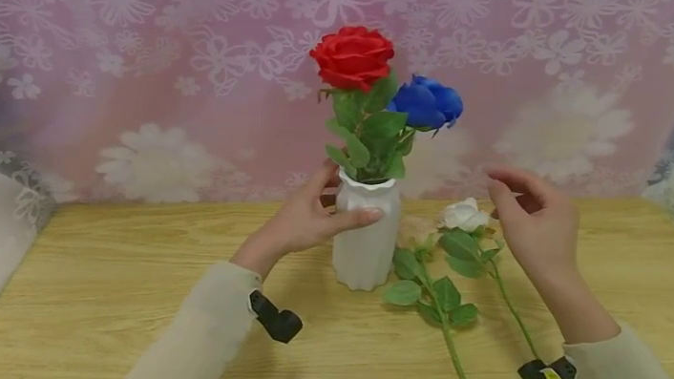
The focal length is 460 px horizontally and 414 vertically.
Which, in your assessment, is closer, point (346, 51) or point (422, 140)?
point (346, 51)

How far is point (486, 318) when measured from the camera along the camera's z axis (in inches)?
23.99

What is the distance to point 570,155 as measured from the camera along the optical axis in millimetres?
727

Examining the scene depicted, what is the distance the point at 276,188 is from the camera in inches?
29.88

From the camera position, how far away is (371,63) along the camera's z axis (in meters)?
0.420

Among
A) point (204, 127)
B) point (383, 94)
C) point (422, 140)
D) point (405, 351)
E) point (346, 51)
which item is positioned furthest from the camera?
point (422, 140)

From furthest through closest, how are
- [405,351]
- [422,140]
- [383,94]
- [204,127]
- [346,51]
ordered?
[422,140] > [204,127] > [405,351] > [383,94] > [346,51]

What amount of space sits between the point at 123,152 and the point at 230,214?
200 mm

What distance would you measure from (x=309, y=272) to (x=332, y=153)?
21.4cm

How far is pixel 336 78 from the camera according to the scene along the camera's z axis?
425 mm

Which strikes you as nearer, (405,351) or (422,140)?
(405,351)

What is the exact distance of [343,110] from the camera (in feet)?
1.554

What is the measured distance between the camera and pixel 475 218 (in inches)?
26.86

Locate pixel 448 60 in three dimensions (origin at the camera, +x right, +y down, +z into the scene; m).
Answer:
(0.142, -0.185, 0.582)

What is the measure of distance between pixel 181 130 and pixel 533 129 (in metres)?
0.519

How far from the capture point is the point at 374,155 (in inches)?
20.60

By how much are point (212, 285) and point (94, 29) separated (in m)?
0.350

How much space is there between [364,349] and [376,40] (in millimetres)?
398

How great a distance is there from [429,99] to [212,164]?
1.283 feet

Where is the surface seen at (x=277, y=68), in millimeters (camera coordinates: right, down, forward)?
(-76, -170, 565)

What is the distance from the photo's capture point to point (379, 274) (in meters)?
0.616

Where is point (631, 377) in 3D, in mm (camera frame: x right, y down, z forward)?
(229, 162, 390)
